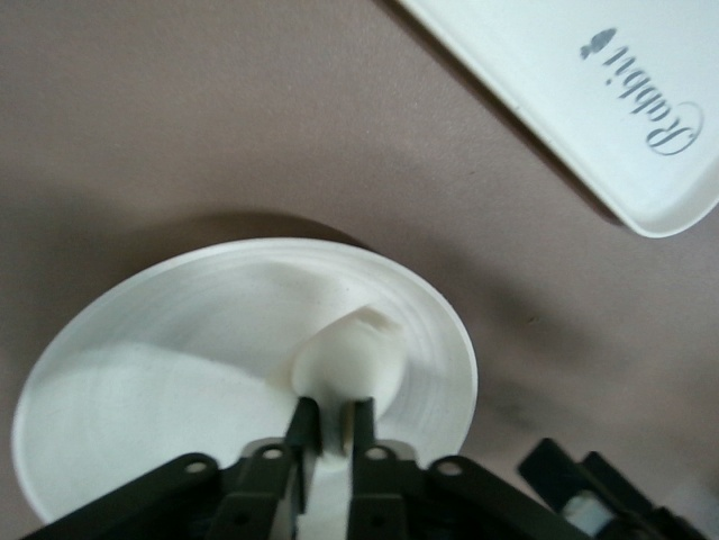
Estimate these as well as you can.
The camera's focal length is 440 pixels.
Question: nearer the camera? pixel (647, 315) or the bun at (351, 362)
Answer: The bun at (351, 362), by the look of it.

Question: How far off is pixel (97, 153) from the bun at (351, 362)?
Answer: Around 11.0 cm, point to point.

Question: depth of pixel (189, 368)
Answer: 17.4 cm, roughly.

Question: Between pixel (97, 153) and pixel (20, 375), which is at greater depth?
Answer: Probably pixel (20, 375).

